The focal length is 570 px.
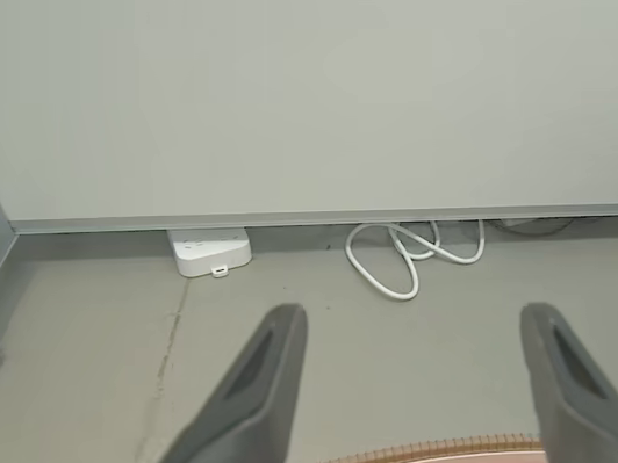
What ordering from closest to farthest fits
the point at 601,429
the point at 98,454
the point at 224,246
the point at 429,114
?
the point at 601,429 < the point at 98,454 < the point at 429,114 < the point at 224,246

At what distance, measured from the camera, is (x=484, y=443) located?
37.4cm

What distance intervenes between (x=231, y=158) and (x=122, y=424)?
0.30 metres

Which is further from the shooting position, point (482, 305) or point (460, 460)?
point (482, 305)

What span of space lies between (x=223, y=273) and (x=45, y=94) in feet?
0.89

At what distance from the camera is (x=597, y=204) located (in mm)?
710

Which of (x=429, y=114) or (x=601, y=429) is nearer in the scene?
(x=601, y=429)

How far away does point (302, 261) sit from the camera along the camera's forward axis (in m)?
0.77

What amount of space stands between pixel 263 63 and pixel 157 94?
11.3 cm

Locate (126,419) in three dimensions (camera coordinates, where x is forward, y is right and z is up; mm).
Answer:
(598, -180, -189)

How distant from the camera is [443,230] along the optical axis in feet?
2.62

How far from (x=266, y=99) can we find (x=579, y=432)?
592 millimetres

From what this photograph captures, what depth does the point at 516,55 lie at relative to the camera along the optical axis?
58.6cm

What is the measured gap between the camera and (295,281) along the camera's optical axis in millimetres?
739

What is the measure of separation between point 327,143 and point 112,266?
1.069 ft

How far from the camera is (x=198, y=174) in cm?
68.9

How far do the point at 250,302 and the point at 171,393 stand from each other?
0.15 meters

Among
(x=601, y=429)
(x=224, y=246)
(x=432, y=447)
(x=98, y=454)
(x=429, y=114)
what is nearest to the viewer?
(x=601, y=429)

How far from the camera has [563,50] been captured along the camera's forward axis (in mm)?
580

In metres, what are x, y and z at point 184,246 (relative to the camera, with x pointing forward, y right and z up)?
(0.754, -0.151, -0.021)

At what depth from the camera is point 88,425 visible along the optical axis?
59.8 centimetres

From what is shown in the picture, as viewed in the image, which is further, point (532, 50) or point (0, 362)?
point (0, 362)

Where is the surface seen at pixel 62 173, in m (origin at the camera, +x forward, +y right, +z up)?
(0.691, -0.264, 0.061)
